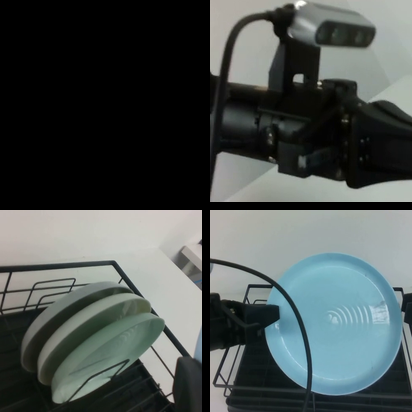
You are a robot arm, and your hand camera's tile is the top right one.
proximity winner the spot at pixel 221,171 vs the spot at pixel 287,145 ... The spot at pixel 287,145.
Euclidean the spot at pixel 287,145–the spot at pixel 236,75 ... 84 cm.
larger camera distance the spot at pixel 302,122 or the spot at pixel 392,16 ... The spot at pixel 392,16.
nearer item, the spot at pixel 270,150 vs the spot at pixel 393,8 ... The spot at pixel 270,150.
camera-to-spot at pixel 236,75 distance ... 111 cm.
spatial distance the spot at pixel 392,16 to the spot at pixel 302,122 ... 80 cm.
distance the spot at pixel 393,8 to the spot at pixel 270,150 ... 78 cm.
